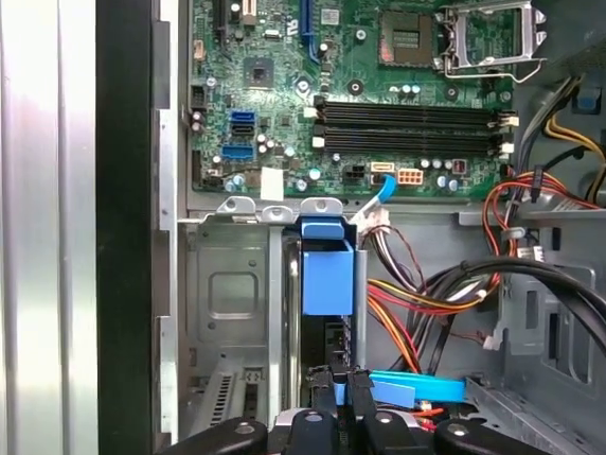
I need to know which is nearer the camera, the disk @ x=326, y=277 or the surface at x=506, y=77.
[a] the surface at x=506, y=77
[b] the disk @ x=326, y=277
b
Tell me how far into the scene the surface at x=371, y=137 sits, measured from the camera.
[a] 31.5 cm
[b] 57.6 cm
a
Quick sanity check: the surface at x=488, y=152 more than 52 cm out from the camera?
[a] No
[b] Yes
a
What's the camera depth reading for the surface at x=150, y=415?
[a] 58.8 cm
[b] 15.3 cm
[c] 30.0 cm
b
